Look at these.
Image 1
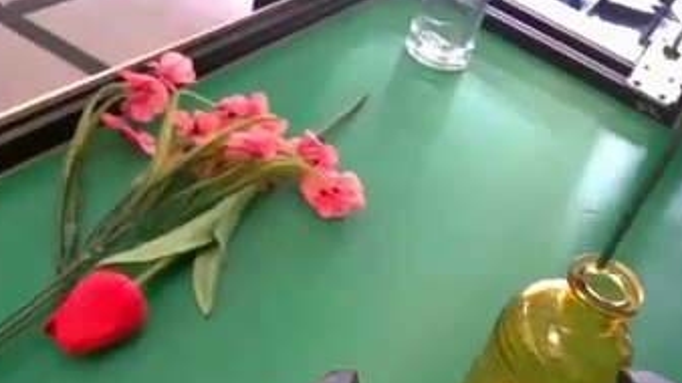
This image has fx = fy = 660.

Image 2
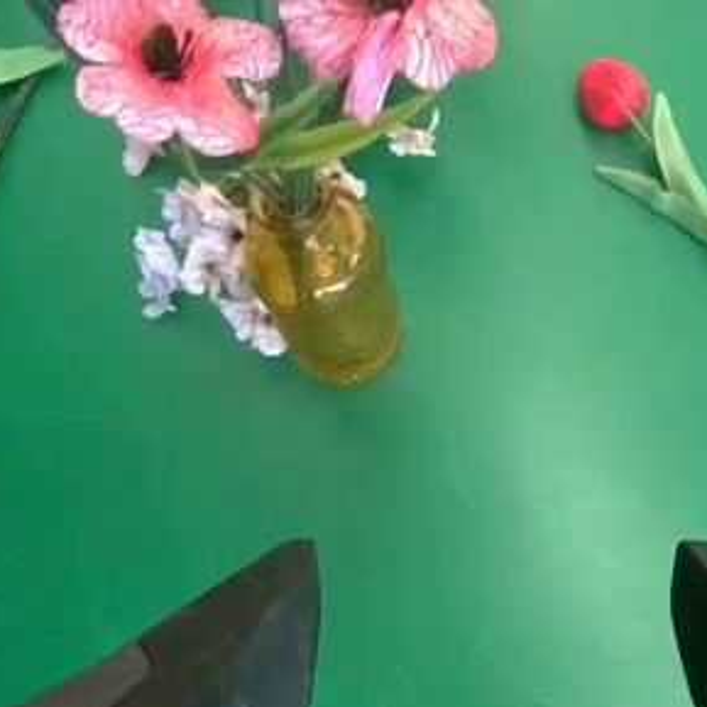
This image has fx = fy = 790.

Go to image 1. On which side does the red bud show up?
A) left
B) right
A
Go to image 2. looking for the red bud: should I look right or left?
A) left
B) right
B
